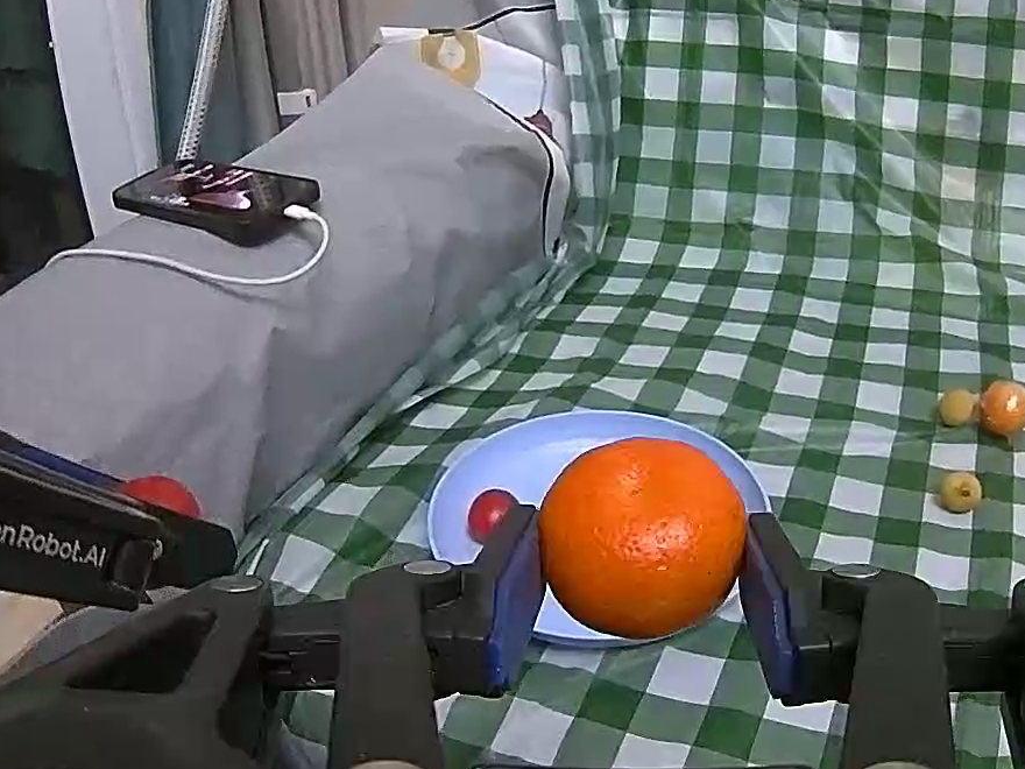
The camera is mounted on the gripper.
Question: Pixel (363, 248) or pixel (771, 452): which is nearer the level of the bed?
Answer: pixel (771, 452)

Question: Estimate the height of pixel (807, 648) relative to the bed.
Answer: 0.286 metres

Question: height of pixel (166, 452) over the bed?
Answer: 0.103 metres

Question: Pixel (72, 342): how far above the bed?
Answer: 0.161 metres

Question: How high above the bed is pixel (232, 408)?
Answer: 0.099 metres

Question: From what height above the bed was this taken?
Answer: 0.364 metres

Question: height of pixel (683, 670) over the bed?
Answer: 0.000 metres

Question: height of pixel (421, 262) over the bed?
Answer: 0.095 metres

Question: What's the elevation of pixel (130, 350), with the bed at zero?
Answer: 0.149 metres

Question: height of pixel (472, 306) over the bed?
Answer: 0.035 metres

